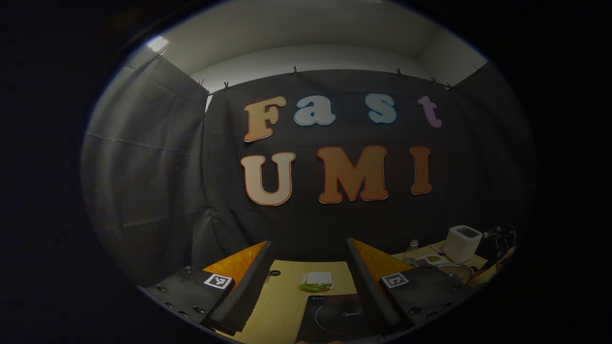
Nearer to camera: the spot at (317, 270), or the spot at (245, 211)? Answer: spot at (317, 270)
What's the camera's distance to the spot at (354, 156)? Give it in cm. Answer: 66.1
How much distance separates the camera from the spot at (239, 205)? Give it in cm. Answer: 76.7
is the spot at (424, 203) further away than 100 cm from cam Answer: No.
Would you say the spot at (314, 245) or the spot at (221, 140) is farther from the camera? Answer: spot at (221, 140)
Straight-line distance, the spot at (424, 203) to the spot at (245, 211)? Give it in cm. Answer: 96.2
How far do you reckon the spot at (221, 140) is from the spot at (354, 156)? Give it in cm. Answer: 76.6
